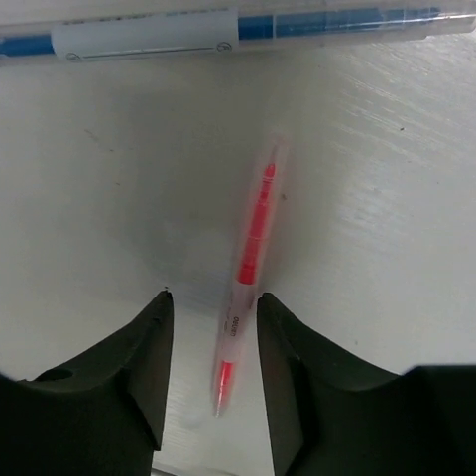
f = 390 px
What is the depth gap between the gripper fingertips and the red pen located at column 265, row 193, along the approach direction only? Reply in plain English.
Estimated 1.2cm.
How far ahead, along the approach direction, is the blue pen located at column 308, row 22 from the gripper fingers? Reply in plain English.
About 2.0cm, forward only.
L/R offset to the blue pen located at column 308, row 22 from the tips? Reply in plain English.
Best guess: 2.4cm to the right.
Is the red pen located at column 265, row 193 leftwards compared to the claw?
no
